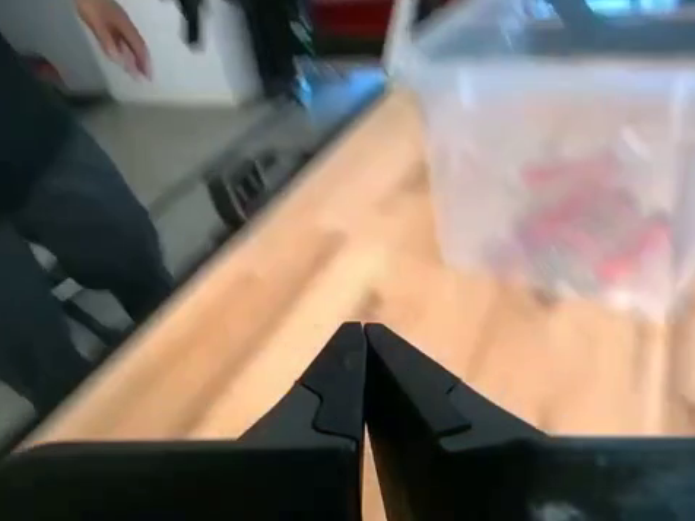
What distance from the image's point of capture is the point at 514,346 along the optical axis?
11.26 inches

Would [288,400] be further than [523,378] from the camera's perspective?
No

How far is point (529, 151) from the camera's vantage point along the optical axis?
24.4cm

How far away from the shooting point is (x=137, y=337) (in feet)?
1.109

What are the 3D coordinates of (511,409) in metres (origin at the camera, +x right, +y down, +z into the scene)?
(0.086, 0.079, 0.255)

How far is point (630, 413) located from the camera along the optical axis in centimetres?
24.4

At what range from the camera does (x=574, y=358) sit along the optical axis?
0.897ft

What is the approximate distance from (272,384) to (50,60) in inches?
145.97

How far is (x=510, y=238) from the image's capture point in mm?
297

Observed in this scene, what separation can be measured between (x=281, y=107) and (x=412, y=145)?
7.754ft

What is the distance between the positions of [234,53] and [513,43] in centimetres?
258.3

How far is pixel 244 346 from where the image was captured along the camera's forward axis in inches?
12.44

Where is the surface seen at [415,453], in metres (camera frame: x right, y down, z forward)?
(0.009, 0.027, 0.067)

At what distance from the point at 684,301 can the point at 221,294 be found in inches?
12.07

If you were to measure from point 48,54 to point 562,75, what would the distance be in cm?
376.5

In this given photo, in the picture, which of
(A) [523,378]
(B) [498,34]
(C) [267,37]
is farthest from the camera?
(C) [267,37]

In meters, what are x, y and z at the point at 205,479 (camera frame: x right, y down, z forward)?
(-0.010, 0.016, 0.034)

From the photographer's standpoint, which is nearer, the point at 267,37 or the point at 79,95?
the point at 267,37

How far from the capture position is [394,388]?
0.249ft

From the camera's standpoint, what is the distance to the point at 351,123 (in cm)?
57.5

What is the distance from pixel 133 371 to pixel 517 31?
0.390 meters

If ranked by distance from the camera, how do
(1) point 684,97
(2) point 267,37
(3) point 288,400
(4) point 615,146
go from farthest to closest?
1. (2) point 267,37
2. (4) point 615,146
3. (1) point 684,97
4. (3) point 288,400

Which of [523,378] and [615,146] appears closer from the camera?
[615,146]
